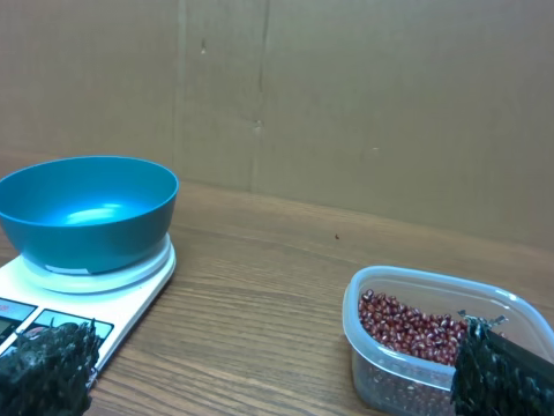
- Which is more near to the fingers, the white scale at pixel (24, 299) or the blue bowl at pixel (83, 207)?
- The white scale
